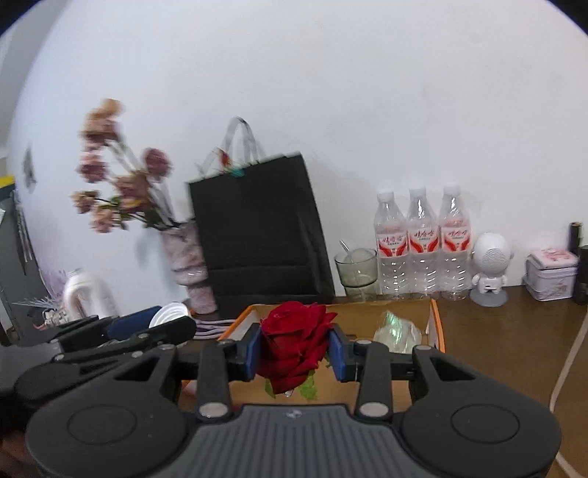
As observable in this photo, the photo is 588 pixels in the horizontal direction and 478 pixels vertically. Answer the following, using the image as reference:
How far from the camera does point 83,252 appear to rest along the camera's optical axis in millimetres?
1076

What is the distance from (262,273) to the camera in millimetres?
534

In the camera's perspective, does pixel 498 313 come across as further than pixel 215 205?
No

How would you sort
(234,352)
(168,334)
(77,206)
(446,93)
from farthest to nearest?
(77,206) → (446,93) → (168,334) → (234,352)

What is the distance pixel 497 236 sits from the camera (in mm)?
393

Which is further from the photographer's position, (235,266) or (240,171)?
(235,266)

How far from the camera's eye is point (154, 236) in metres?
0.80

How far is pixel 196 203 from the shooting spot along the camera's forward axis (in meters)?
0.53

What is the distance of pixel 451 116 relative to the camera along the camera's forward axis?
377 millimetres

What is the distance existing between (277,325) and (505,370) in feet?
1.17

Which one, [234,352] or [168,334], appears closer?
[234,352]

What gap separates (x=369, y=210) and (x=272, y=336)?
445mm

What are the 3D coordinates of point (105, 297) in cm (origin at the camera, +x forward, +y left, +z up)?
(47.6, 40.5, -6.9)

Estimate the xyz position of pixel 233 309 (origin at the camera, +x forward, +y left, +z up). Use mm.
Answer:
(590, 139, -98)

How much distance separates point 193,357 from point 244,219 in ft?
1.45

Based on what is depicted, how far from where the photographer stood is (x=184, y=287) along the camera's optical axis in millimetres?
837

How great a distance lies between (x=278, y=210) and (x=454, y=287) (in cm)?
36.9

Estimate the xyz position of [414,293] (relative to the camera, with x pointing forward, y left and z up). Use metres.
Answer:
(0.514, -0.238, -0.058)

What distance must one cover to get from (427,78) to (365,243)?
35.8cm

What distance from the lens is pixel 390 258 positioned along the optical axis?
484 mm

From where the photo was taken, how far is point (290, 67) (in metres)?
0.44

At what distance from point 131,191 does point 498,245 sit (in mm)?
707

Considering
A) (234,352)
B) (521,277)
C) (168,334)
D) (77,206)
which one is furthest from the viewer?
(77,206)
